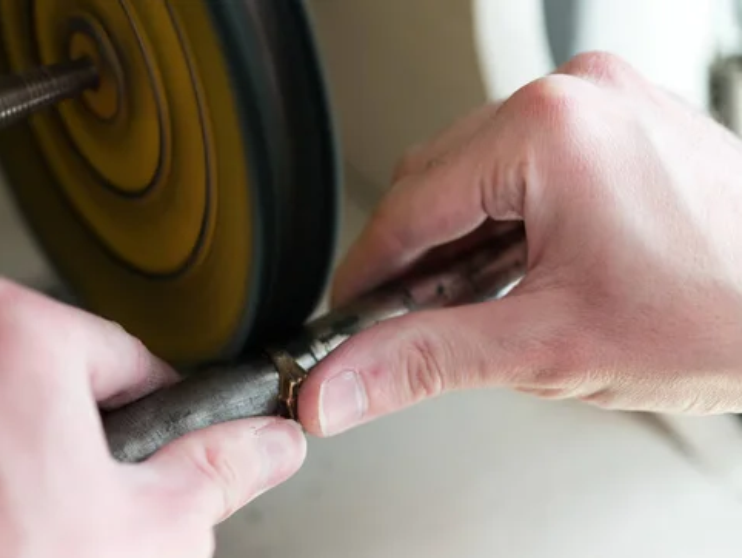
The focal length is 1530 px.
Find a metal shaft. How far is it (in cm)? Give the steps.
Position in the image: (307, 352)
Endpoints: (110, 447), (525, 247)
Apparent size = sqrt((525 - 110)^2 + (447 - 247)^2) = 461 px
True size: about 12.0 cm
Depth = focal length * true size / apparent size = 1530 * 12.0 / 461 = 39.8 cm
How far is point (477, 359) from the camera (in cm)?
39.4
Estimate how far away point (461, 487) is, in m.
0.488
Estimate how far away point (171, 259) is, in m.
0.470
